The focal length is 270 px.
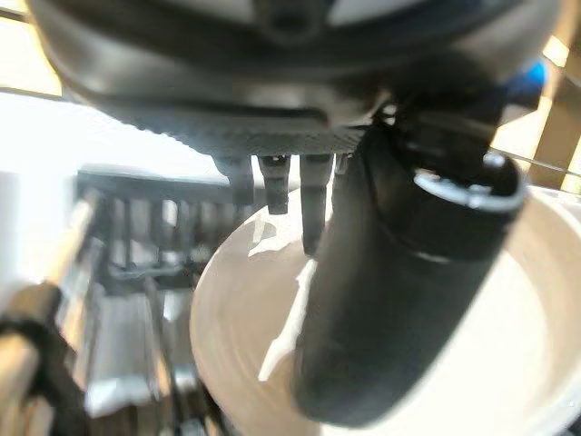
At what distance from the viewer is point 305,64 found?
4.4 cm

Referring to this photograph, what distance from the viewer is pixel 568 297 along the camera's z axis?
14.7 cm

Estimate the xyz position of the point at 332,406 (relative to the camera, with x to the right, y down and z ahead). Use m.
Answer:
(0.010, 0.057, 0.090)

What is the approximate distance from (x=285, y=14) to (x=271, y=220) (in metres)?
0.17

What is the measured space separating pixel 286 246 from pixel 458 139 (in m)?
0.16

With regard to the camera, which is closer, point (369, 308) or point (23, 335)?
point (369, 308)

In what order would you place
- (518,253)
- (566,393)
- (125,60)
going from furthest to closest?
(518,253) > (566,393) > (125,60)

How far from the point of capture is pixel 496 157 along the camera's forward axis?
2.11 inches

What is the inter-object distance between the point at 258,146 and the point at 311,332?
5.5cm

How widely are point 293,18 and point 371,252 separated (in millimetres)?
42

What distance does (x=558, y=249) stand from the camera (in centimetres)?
15.2

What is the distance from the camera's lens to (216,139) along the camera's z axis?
0.228 feet

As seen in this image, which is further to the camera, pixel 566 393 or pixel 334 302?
pixel 566 393

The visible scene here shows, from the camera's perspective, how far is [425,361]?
69 millimetres

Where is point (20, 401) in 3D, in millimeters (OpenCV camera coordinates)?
(-113, 68, 107)

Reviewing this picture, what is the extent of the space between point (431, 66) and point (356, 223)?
0.101 feet

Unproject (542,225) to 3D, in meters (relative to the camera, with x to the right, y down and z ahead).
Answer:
(0.140, -0.003, 0.161)

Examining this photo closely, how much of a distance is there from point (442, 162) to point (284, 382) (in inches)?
4.48

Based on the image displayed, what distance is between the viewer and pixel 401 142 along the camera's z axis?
54mm

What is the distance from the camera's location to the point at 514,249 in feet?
0.56

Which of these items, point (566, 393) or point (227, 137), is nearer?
point (227, 137)

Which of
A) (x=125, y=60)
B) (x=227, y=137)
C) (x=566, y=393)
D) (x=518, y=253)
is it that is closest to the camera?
(x=125, y=60)

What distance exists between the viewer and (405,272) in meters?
0.06
